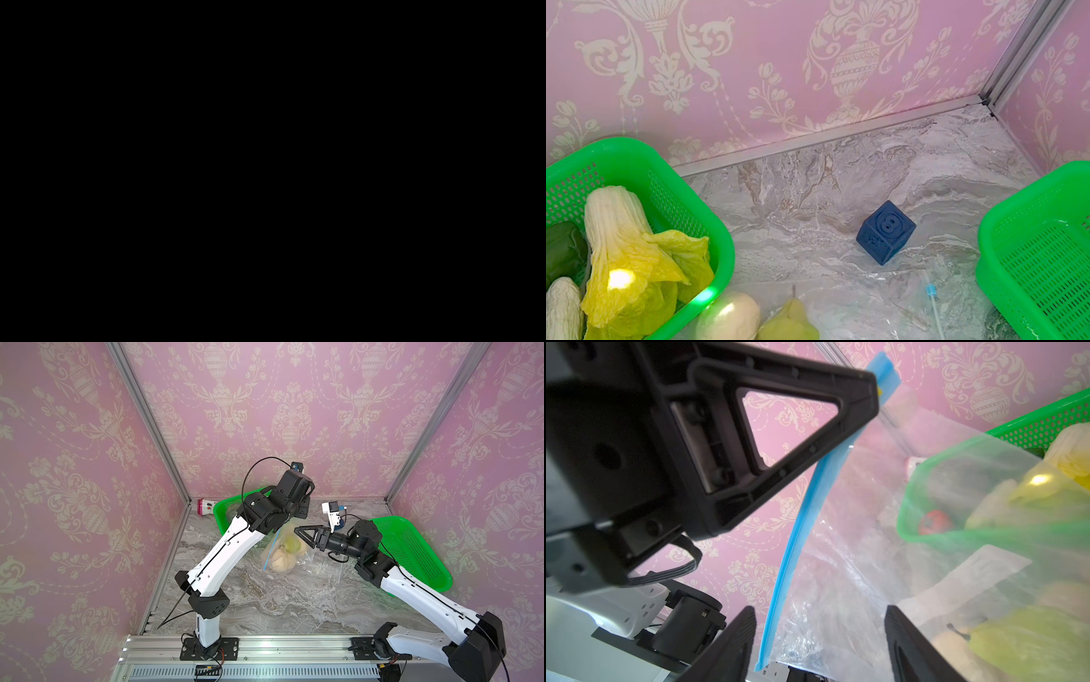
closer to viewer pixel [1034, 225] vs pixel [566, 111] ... pixel [566, 111]
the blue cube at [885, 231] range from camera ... 528 millimetres
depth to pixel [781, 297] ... 499 millimetres
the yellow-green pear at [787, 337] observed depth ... 421 millimetres
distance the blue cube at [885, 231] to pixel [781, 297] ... 165 millimetres
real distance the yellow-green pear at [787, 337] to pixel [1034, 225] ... 421 millimetres
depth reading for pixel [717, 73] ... 526 millimetres
